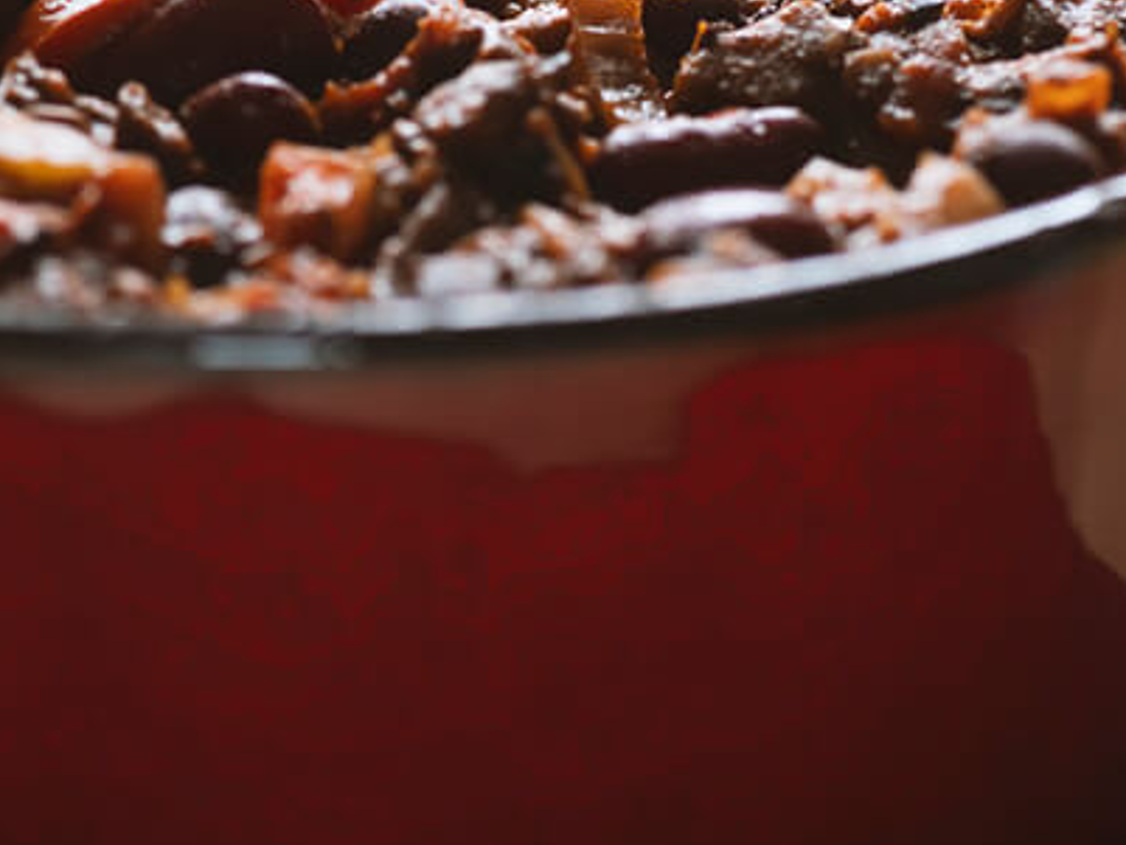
depth reading for the black bean at [703, 152]:
29.2 centimeters
the black bean at [703, 152] tip-to-tip length:
1.7 centimeters
